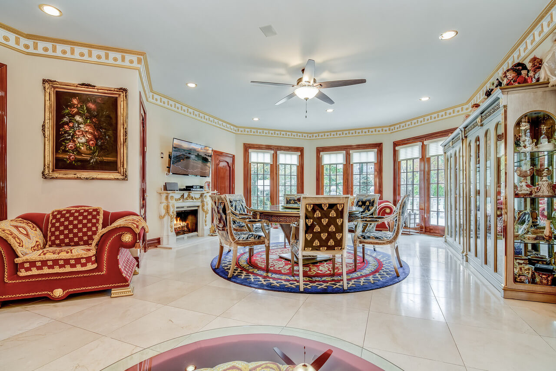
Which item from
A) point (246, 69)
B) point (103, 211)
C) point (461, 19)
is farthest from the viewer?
point (246, 69)

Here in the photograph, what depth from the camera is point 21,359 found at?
162cm

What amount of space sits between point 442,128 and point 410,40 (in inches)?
136

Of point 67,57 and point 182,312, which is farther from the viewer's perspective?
point 67,57

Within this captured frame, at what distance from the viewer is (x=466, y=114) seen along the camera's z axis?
5176mm

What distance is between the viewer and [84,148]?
3283 millimetres

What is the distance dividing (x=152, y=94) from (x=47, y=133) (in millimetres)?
1962

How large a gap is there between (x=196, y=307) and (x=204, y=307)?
0.07 m

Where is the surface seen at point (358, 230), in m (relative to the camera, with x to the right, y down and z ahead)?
(1.07, 0.60, 3.46)

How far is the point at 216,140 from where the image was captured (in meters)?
6.56

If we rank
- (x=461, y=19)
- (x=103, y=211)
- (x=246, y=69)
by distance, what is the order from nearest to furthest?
(x=461, y=19)
(x=103, y=211)
(x=246, y=69)

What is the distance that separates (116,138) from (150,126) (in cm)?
148

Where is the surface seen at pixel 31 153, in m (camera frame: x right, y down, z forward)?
(-2.96, -0.38, 3.13)

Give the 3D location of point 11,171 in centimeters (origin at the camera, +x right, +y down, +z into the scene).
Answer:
(-311, -17, 304)

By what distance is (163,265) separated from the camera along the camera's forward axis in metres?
3.69

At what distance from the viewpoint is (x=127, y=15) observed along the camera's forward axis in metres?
2.70

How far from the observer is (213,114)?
6.22 meters

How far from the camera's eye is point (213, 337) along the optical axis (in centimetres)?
135

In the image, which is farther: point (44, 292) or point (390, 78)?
point (390, 78)

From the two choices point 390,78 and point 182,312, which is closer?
point 182,312

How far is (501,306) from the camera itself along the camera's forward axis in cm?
236

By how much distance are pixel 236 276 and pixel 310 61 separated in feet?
8.76

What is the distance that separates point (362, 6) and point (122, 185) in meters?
3.47
